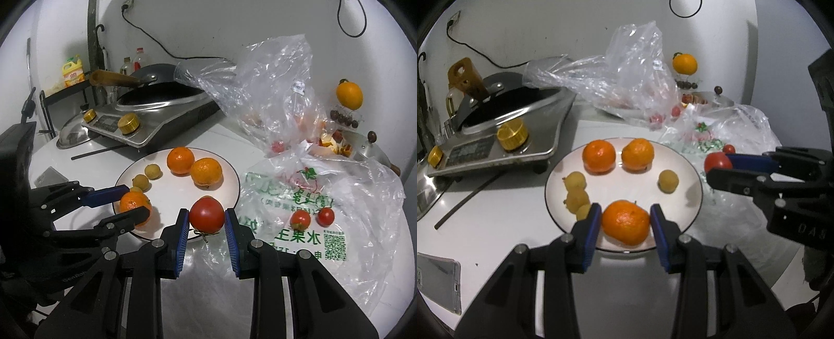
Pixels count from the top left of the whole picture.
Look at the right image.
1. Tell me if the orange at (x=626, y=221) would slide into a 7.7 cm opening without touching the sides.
Yes.
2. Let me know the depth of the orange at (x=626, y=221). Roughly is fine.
Around 11 cm.
